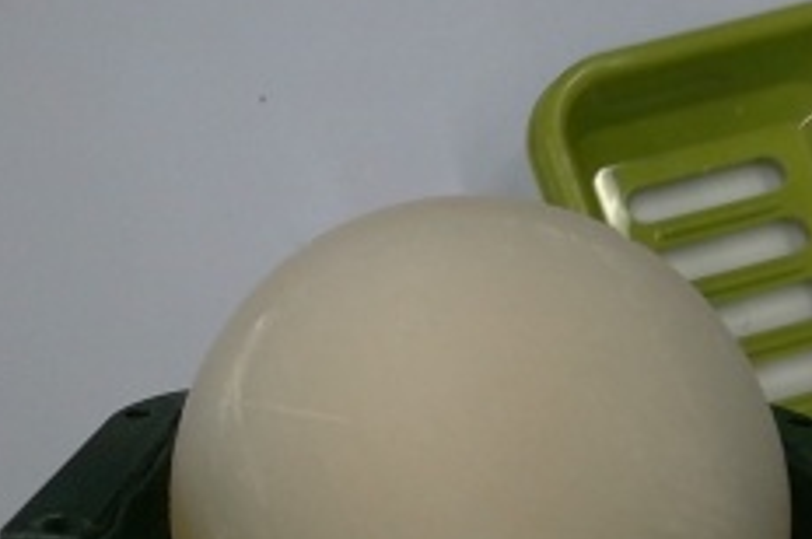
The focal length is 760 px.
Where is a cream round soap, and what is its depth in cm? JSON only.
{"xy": [481, 484], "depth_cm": 7.2}
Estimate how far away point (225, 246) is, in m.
0.21
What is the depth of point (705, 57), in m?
0.18
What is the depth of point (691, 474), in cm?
7.3
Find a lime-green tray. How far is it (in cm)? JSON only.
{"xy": [750, 138], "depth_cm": 19.7}
